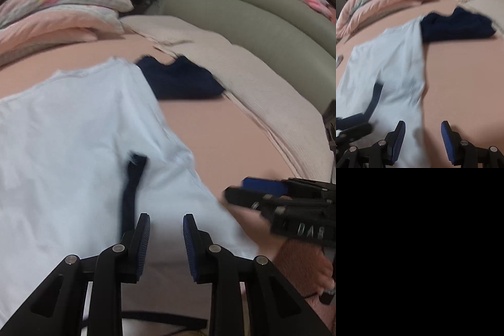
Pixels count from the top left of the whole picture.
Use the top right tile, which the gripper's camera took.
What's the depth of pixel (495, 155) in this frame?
Somewhere near 4.7 cm.
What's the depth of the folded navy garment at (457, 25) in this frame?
Somewhere near 21.4 cm.
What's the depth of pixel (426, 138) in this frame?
Somewhere near 13.7 cm.
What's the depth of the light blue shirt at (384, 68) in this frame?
Somewhere near 22.7 cm.
